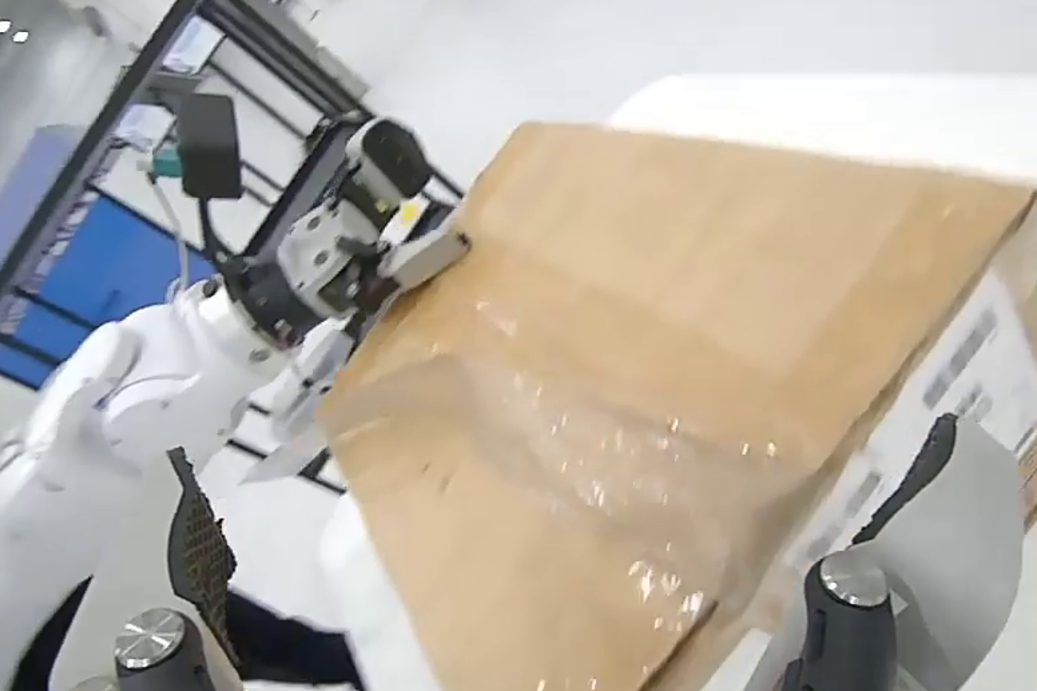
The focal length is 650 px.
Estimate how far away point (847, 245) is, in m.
0.208
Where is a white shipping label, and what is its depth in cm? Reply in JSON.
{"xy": [980, 369], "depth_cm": 19.5}
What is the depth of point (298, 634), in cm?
110.9
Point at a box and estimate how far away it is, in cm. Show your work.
Position in the image: (682, 360)
Endpoints: (392, 580), (988, 178)
Span in the image = √((988 - 392)² + (580 - 178)²) = 719 px
Real span ≈ 27.6 cm
Depth = focal length × real span / span in the image = 650 × 27.6 / 719 = 25.0 cm
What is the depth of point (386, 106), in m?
3.764
